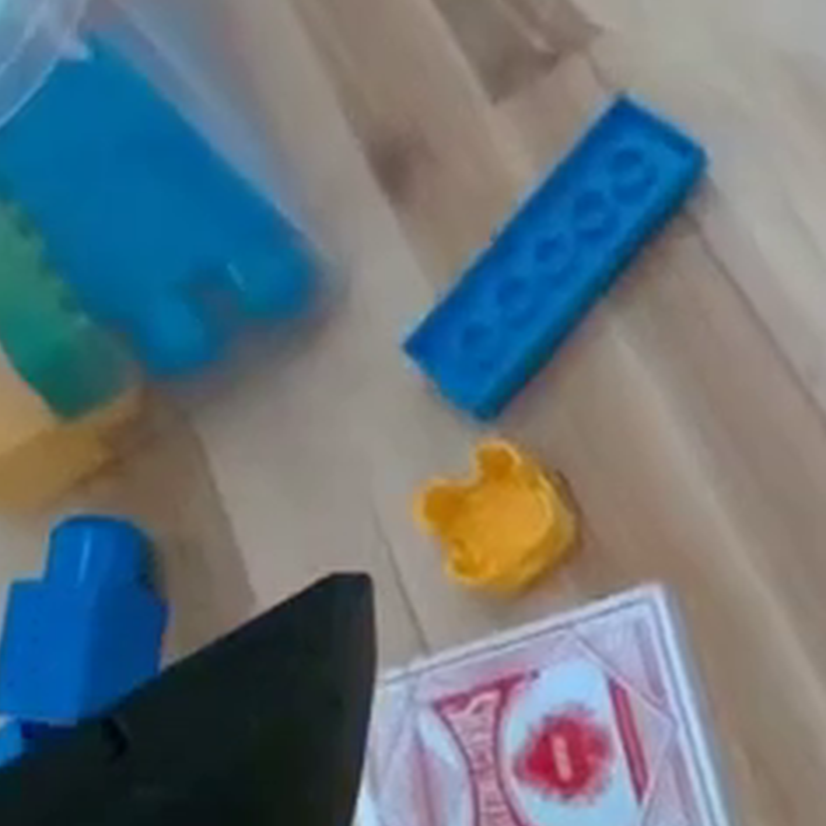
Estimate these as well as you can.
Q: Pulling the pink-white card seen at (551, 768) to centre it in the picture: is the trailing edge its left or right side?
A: right
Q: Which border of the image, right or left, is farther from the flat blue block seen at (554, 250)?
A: left
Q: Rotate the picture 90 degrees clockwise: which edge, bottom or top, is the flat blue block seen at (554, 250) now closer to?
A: bottom
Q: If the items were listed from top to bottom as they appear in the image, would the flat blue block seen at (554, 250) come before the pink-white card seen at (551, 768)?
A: yes
